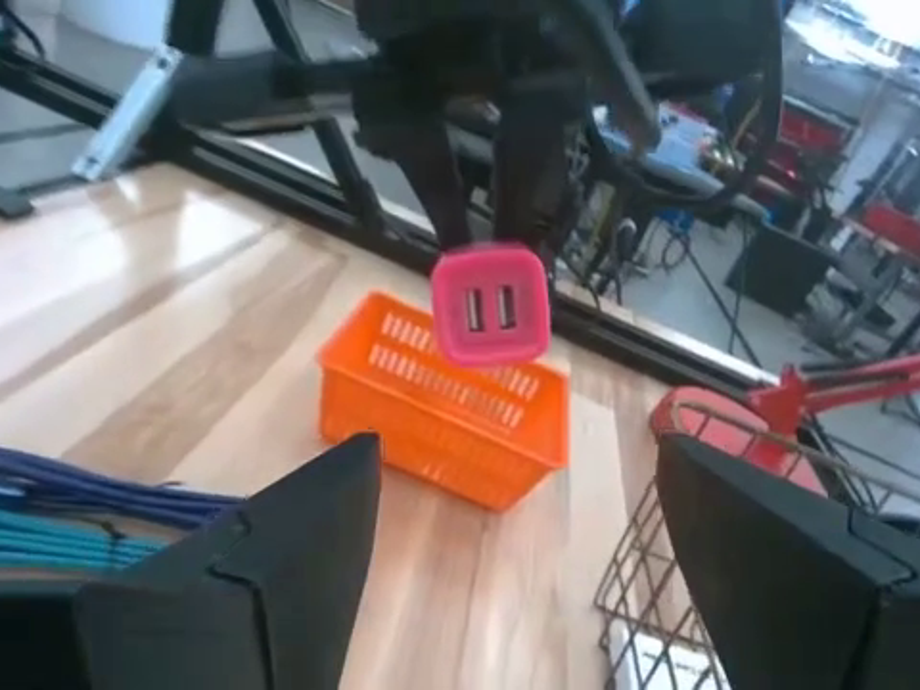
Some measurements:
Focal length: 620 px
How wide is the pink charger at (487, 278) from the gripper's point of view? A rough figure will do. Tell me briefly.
Around 3 cm, I'd say.
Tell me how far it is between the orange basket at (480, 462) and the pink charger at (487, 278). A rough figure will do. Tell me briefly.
It comes to 20 cm.
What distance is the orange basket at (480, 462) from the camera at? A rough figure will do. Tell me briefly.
I'd estimate 36 cm.
